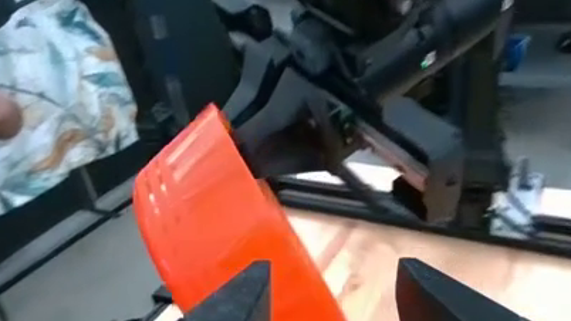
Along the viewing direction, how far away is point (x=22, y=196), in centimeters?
About 249.5 cm
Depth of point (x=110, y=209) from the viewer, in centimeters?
About 293.7 cm
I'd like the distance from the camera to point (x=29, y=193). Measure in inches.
About 99.9 in
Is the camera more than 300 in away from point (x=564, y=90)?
Nope
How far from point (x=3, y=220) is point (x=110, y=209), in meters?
About 0.637 m
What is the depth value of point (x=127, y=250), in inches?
About 98.3 in
